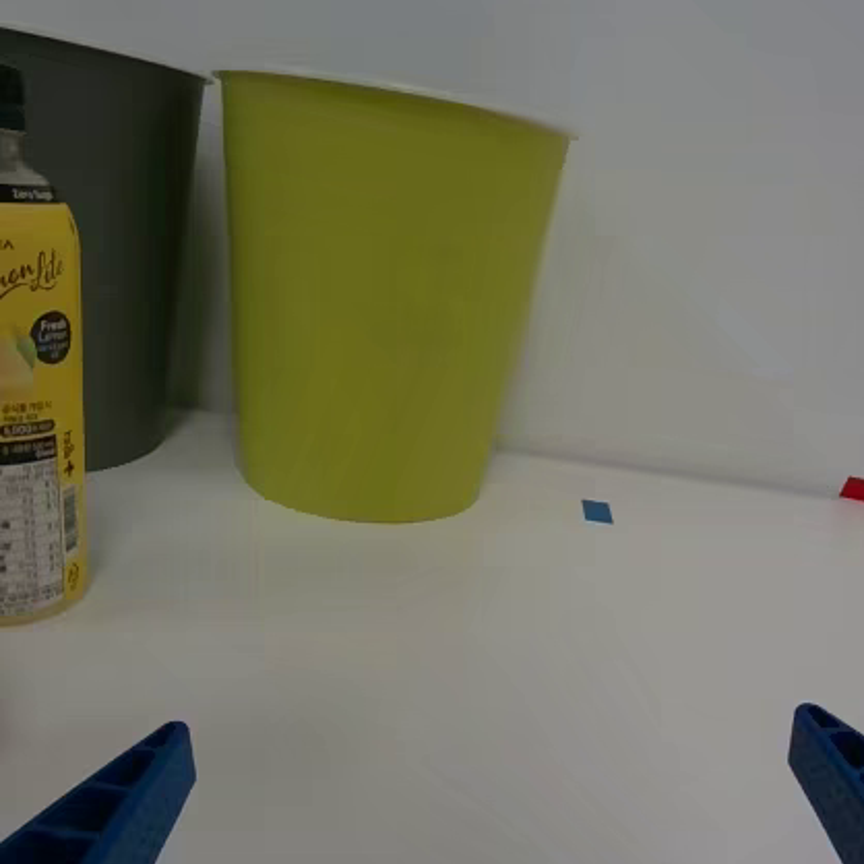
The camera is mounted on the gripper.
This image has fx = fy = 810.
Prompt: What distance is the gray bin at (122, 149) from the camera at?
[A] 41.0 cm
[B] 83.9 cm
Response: [A]

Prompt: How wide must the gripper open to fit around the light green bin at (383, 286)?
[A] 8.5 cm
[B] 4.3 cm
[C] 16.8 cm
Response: [C]

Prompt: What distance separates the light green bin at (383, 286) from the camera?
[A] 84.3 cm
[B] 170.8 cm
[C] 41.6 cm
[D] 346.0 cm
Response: [C]

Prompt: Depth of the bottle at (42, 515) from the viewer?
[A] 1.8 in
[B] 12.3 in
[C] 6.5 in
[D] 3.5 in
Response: [B]

